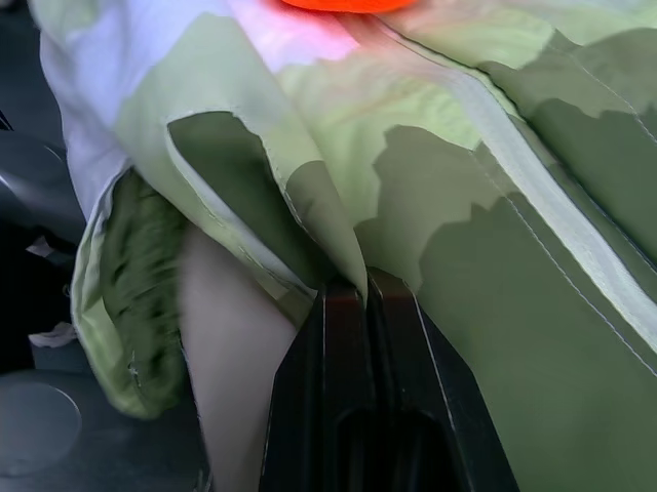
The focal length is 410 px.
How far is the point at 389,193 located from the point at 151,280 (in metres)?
0.091

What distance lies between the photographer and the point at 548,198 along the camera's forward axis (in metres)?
0.105

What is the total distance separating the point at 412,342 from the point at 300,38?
110 mm

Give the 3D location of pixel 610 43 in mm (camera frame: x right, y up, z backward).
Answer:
(91, 64, -126)

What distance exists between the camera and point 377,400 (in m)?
0.061

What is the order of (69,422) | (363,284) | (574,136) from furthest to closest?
(69,422) > (574,136) > (363,284)

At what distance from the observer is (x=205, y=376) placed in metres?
0.102

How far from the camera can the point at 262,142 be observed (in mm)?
96

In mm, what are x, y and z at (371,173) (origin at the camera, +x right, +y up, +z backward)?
(12, 18, -103)

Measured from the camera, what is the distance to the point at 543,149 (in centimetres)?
11.6

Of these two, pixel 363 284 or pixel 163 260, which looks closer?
pixel 363 284

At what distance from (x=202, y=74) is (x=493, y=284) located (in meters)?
0.087

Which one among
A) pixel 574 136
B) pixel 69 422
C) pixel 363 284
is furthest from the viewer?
pixel 69 422

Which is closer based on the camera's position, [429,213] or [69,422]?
[429,213]

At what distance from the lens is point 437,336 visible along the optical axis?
73 mm

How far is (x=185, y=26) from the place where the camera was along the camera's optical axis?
0.364ft

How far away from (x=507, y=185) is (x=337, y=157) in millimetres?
45

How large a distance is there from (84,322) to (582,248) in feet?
0.538

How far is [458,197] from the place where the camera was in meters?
0.101

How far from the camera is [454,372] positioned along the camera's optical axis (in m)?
0.067

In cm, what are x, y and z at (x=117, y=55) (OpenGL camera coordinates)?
(-5.9, 5.5, -11.6)

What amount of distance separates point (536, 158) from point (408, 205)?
4.4 cm

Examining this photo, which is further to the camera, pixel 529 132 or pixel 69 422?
pixel 69 422
